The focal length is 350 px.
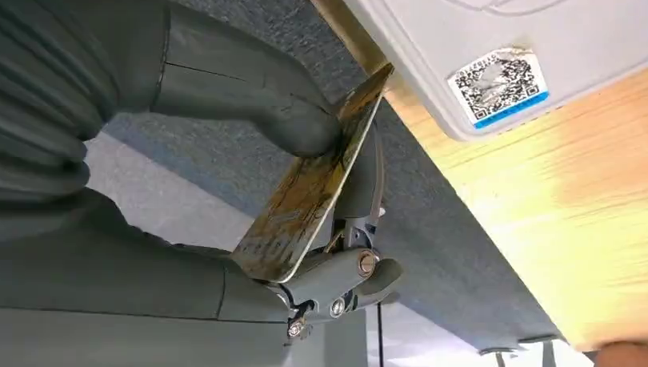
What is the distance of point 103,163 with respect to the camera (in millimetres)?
1268

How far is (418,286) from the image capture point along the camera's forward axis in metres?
1.967

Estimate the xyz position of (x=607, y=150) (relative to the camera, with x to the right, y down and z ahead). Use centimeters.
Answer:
(13.4, -1.6, 16.1)

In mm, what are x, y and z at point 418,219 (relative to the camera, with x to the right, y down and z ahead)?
(403, 155, 1468)

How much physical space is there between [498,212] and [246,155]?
108.1 cm

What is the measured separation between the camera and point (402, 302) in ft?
7.108

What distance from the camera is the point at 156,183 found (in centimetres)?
134.6

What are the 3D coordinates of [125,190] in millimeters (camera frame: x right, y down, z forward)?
(-799, 28, 1389)

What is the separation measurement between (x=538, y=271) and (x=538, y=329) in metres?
2.776

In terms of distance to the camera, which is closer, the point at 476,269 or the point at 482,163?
the point at 482,163

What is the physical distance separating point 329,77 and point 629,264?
816 millimetres

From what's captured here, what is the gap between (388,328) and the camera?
8.362 ft

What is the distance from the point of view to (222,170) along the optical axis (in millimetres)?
1267

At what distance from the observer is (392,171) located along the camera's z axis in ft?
4.081

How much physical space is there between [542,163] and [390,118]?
0.912m

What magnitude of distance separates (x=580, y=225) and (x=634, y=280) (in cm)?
11.2

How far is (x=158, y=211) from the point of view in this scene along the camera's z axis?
1.496 meters

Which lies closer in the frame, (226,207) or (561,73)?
(561,73)

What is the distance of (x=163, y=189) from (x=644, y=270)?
1423 millimetres

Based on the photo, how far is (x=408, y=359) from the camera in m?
3.213

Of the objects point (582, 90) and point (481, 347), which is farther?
point (481, 347)

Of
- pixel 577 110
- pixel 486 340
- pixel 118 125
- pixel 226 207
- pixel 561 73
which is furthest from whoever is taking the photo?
pixel 486 340

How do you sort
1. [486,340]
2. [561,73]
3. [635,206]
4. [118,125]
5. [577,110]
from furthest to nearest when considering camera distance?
1. [486,340]
2. [118,125]
3. [635,206]
4. [577,110]
5. [561,73]
